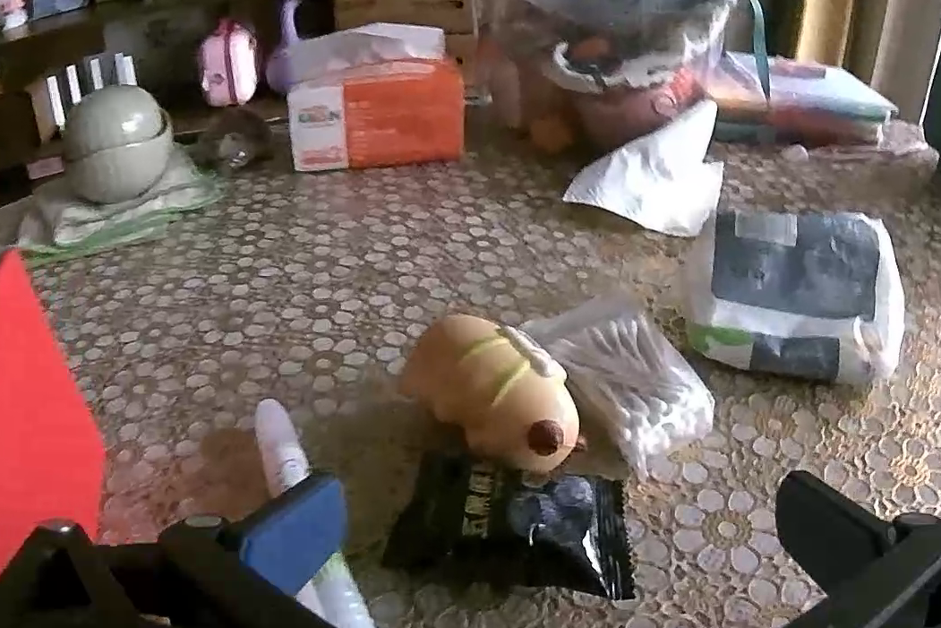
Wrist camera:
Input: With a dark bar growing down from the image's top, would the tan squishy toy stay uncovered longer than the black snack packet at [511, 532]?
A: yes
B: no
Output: B: no
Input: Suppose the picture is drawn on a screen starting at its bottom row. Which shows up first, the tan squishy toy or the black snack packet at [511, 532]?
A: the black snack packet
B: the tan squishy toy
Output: A: the black snack packet
